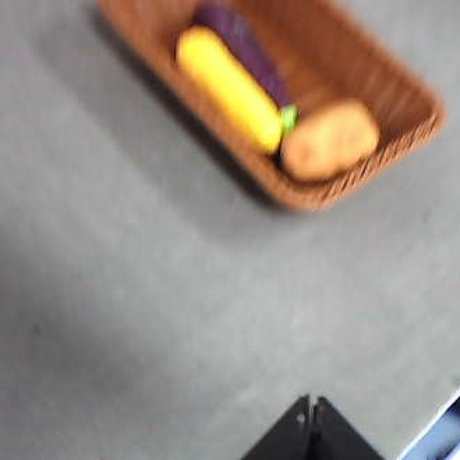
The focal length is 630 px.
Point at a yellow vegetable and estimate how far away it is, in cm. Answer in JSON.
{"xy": [207, 60], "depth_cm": 53.5}
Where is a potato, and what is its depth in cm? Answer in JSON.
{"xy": [331, 140], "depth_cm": 53.0}
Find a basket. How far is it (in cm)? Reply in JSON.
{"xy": [326, 59], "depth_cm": 61.4}
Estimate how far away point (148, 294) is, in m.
0.490
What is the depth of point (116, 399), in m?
0.452
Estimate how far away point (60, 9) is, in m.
0.594
